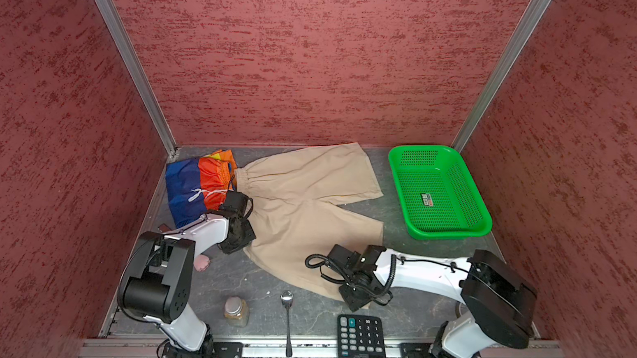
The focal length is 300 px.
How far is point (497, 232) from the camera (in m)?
1.026
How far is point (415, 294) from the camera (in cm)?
87.2
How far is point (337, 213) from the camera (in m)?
1.027
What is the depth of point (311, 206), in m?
1.039
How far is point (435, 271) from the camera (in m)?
0.515
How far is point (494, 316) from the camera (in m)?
0.447
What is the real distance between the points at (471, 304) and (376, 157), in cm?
80.1
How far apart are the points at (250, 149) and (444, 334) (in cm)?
91.1
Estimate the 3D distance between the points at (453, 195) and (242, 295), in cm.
80.6
